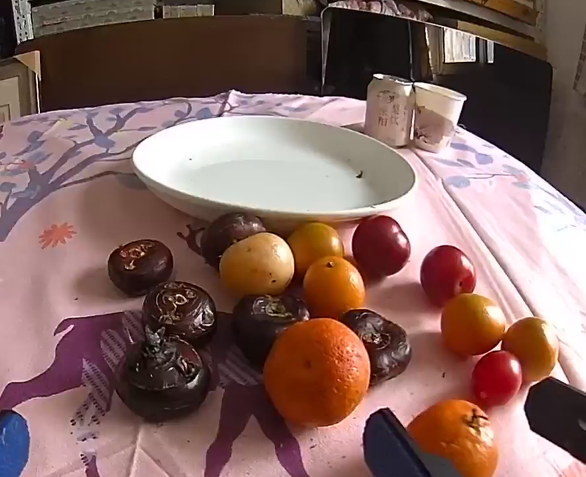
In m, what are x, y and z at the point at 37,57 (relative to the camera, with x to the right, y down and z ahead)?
(-0.708, -0.577, 0.961)

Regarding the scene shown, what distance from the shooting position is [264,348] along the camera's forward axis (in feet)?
0.631

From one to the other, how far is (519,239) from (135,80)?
43.97 inches

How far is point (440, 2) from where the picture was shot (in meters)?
1.212

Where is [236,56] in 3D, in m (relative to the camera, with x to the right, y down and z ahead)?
(-0.142, -0.553, 1.151)

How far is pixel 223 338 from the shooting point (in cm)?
21.3

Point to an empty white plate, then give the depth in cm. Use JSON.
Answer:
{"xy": [274, 172], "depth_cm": 39.6}

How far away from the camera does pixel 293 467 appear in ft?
0.503

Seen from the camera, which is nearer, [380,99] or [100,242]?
[100,242]

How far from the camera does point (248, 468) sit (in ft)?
0.490

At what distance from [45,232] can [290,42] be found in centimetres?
108.7

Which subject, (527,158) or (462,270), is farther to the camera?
(527,158)

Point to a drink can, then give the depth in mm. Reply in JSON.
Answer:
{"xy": [389, 110], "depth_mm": 507}

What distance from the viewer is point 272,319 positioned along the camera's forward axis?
0.200 metres

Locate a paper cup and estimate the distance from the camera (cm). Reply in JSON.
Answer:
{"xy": [437, 116], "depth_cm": 50.1}

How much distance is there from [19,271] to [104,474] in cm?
17.5

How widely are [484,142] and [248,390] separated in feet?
1.926

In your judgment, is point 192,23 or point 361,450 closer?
point 361,450

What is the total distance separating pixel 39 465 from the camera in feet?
0.424

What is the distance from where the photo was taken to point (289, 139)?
1.515 ft

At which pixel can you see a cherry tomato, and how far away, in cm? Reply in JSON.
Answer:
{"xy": [497, 376], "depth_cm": 18.3}
